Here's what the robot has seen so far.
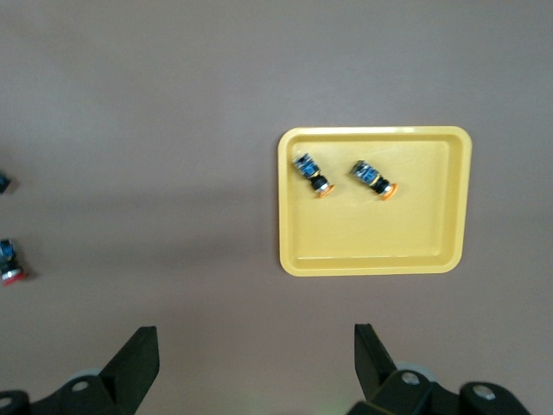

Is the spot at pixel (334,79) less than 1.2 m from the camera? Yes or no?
yes
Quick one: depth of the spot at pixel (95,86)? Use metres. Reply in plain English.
Somewhere near 0.569 m.
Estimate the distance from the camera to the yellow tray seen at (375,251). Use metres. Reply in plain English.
About 0.632 m.
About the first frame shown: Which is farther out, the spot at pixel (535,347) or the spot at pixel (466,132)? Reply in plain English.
Farther: the spot at pixel (535,347)
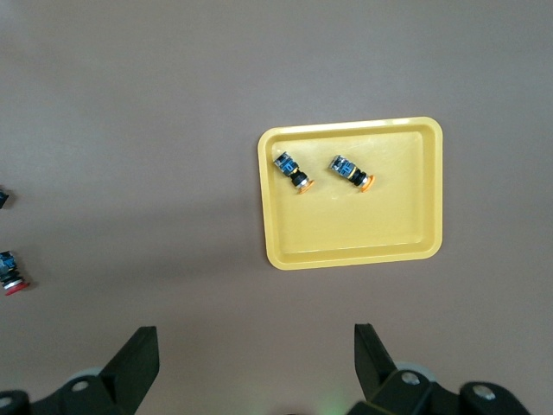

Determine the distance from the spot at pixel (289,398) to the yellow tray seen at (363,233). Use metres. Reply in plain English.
~0.387 m
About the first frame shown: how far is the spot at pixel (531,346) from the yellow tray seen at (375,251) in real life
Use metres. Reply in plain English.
About 0.390 m, straight-line.
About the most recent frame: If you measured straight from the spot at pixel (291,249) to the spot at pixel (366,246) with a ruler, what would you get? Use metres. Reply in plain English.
It comes to 0.148 m.
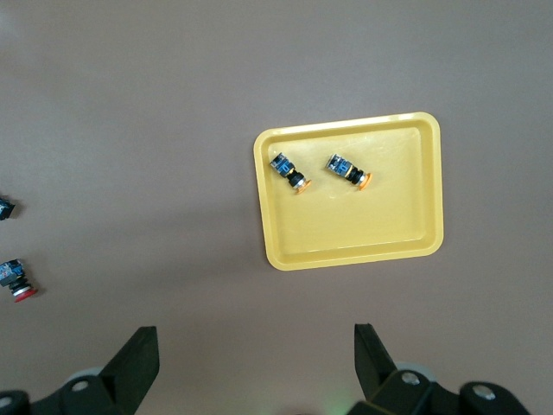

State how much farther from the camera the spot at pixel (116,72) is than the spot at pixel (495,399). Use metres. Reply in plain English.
It's 0.514 m farther away.
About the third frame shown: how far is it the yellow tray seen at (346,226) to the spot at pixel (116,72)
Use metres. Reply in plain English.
Around 0.515 m.
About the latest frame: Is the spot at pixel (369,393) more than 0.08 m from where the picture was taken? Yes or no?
yes
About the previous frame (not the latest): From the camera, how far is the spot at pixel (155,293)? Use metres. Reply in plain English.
0.666 m from the camera.
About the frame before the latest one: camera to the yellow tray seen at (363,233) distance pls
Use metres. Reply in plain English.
The camera is 0.653 m from the yellow tray seen at (363,233).
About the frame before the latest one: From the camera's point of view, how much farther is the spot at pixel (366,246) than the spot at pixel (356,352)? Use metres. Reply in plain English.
It's 0.514 m deeper.
